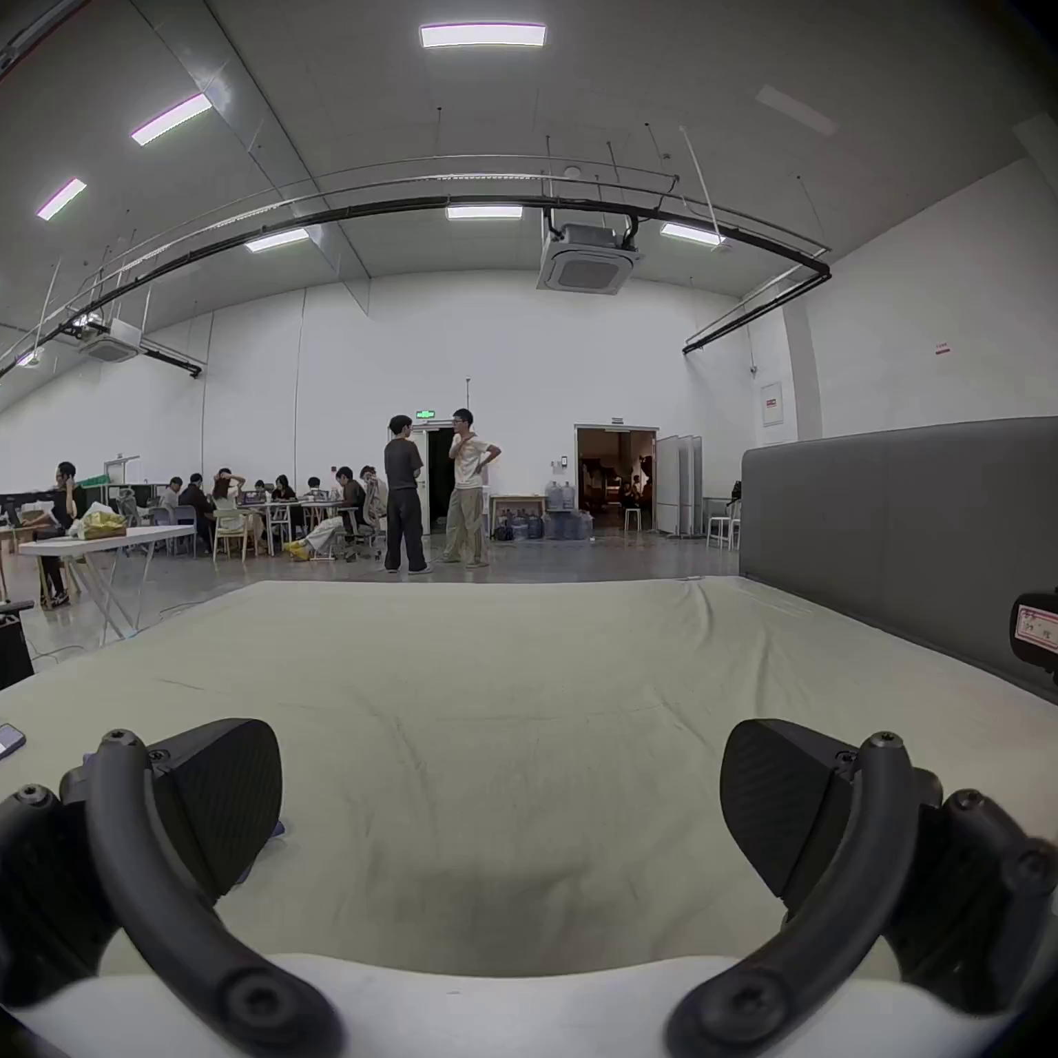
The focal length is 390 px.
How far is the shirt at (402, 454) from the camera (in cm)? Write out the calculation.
Physical span ≈ 53.7 cm
Endpoints: (401, 436), (404, 489)
Span in the image = √((404 − 401)² + (489 − 436)²) = 53 px
Distance = focal length × physical span / span in the image = 390 × 53.7 / 53 = 395.2 cm
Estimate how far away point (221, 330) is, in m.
6.685
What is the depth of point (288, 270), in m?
5.891
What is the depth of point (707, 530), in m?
5.931
